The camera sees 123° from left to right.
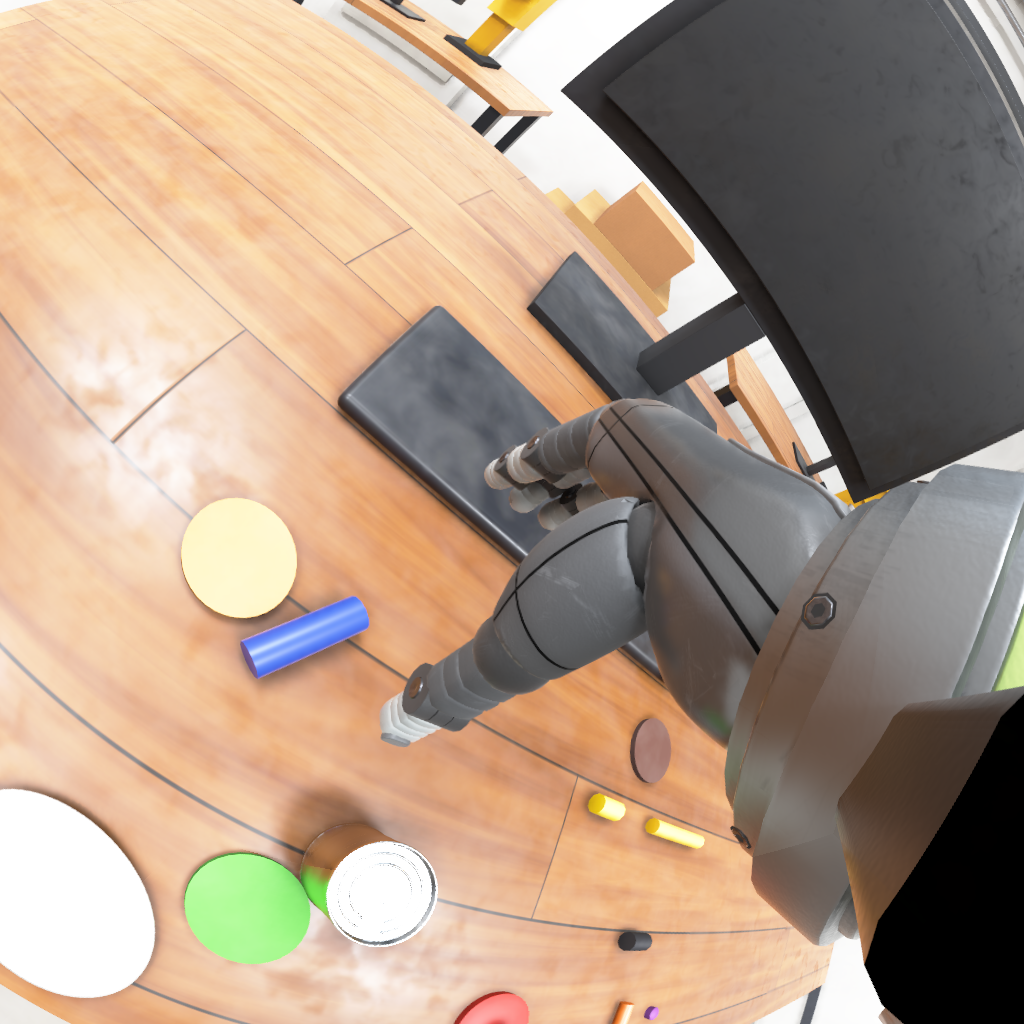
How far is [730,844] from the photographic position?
1.642ft

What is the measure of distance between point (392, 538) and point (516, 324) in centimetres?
34.0

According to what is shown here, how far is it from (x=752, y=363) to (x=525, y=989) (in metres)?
2.563

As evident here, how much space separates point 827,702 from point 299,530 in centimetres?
31.4

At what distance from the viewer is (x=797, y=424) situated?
2.985m

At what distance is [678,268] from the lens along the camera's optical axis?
6.471ft

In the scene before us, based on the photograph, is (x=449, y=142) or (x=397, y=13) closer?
(x=449, y=142)

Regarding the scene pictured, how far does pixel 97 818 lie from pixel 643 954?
1.693 ft

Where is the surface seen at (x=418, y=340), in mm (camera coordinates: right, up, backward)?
(-85, 155, -406)

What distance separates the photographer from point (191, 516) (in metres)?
0.248

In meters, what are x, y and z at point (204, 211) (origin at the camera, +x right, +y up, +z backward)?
(-0.278, 0.271, -0.306)

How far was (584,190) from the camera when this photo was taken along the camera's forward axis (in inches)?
95.67

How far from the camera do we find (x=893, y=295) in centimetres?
44.2

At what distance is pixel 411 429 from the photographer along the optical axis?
1.205 ft

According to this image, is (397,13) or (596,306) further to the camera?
(397,13)

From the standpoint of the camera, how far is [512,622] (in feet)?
0.288

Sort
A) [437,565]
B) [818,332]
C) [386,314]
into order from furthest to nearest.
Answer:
1. [818,332]
2. [386,314]
3. [437,565]

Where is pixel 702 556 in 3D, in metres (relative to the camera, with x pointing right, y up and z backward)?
(0.026, -0.006, -0.061)

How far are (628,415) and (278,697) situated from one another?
259 mm

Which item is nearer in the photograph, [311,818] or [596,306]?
[311,818]

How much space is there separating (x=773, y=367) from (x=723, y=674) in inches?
132.51

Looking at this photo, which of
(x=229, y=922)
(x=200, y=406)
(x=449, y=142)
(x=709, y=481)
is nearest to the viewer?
(x=709, y=481)

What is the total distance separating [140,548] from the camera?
220 mm
